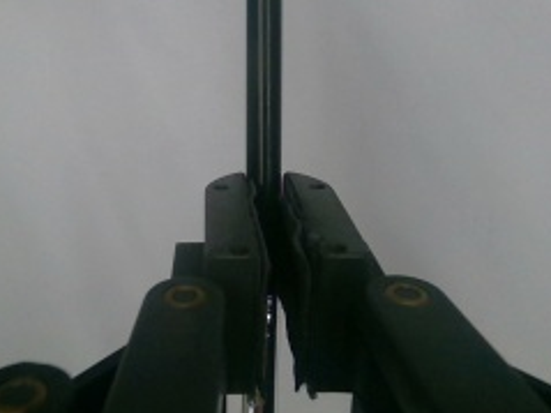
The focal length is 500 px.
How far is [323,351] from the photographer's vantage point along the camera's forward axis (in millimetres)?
78

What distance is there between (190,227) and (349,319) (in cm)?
14.0

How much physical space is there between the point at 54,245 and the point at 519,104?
20.5 cm

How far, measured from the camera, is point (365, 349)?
74 millimetres

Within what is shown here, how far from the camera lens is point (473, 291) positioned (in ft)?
0.710

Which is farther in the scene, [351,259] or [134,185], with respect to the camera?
[134,185]

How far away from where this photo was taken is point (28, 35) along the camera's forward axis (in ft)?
0.671

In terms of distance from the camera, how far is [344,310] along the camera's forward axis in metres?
0.076

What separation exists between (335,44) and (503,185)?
0.091 meters

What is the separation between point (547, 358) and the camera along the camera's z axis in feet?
0.715

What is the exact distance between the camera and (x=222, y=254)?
7.2cm

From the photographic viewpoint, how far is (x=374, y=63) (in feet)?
0.707

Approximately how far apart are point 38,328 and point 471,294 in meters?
0.180

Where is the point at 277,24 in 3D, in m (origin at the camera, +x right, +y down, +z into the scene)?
(0.000, -0.032, 0.087)

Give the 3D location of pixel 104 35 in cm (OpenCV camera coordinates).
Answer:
(-7.4, -7.4, 20.7)

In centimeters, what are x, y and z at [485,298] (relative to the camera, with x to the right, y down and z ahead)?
(8.5, 3.7, 21.7)

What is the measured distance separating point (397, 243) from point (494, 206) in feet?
0.141

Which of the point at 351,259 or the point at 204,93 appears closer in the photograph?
the point at 351,259

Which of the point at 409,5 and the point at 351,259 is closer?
the point at 351,259

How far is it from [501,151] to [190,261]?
6.90 inches

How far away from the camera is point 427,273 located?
215 mm
